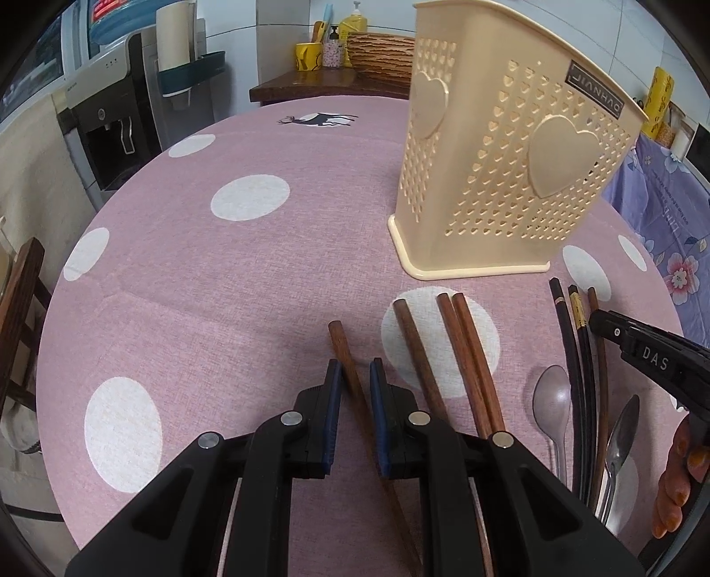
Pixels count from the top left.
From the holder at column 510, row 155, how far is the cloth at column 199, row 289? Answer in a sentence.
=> In the real scene, the holder at column 510, row 155 and the cloth at column 199, row 289 are separated by 7.2 inches, point to point.
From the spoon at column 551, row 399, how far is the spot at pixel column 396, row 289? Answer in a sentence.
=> In the real scene, the spoon at column 551, row 399 and the spot at pixel column 396, row 289 are separated by 4.4 inches, point to point.
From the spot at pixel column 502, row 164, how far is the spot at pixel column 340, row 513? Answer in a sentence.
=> In the real scene, the spot at pixel column 502, row 164 and the spot at pixel column 340, row 513 are separated by 6.7 inches, point to point.
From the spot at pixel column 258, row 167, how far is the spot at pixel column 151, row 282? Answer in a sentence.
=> In the real scene, the spot at pixel column 258, row 167 and the spot at pixel column 151, row 282 are separated by 5.9 inches, point to point.
